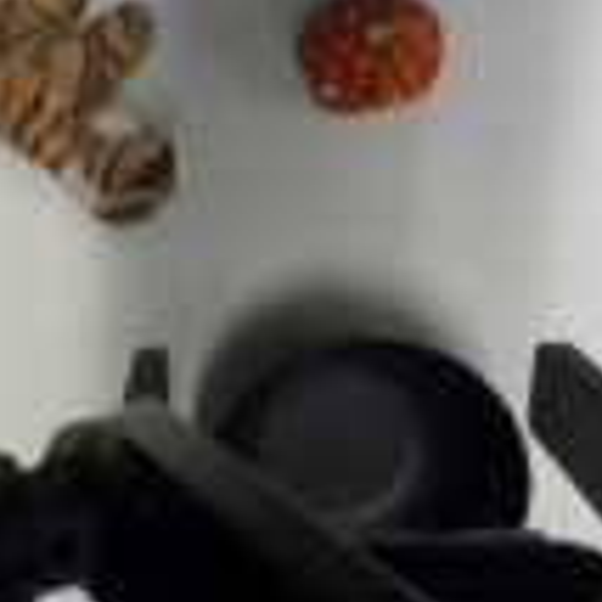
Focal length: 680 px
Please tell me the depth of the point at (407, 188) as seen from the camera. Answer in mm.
392 millimetres, roughly.

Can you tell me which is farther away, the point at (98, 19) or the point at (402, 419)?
It would be the point at (402, 419).

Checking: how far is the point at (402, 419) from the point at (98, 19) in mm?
Roughly 281 millimetres.

